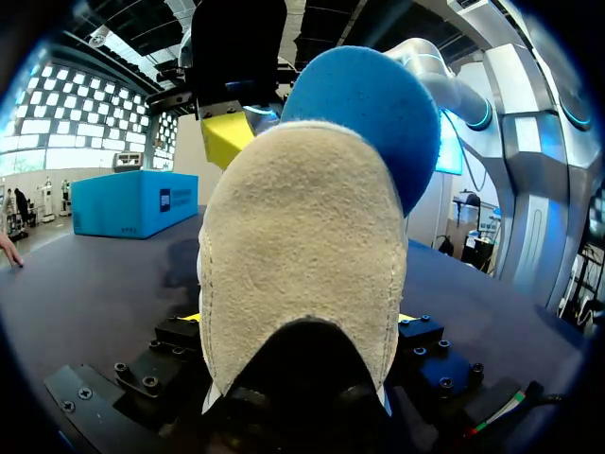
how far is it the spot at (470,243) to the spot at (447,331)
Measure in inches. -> 100.4 in.
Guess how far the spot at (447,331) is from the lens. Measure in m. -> 0.128 m.
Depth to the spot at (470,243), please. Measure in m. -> 1.789 m.
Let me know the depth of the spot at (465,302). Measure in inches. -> 6.7 in.
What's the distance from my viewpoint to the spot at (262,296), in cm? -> 4.5 cm.
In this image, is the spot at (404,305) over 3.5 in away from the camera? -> Yes.
